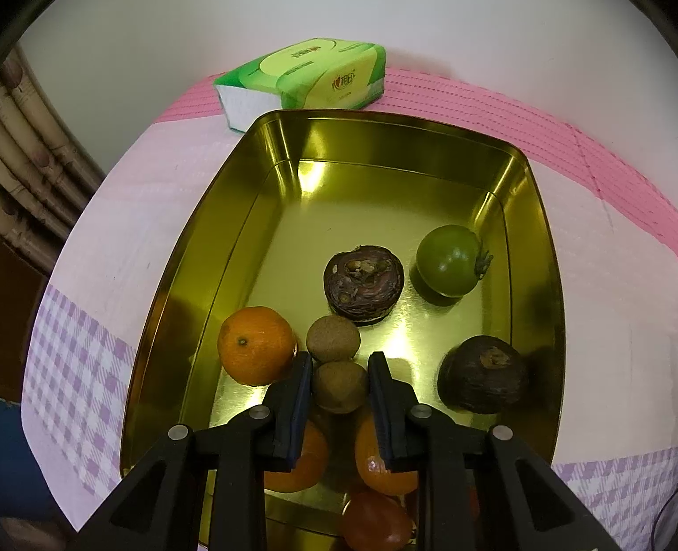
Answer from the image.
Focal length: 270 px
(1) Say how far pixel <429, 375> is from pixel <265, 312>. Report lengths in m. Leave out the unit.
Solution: 0.087
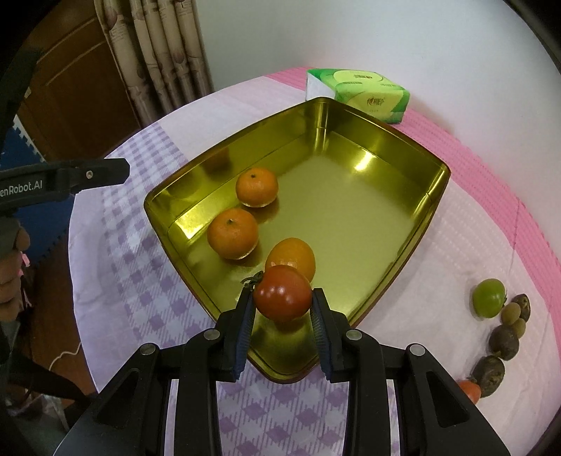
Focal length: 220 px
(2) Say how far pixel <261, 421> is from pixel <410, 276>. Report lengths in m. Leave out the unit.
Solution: 0.166
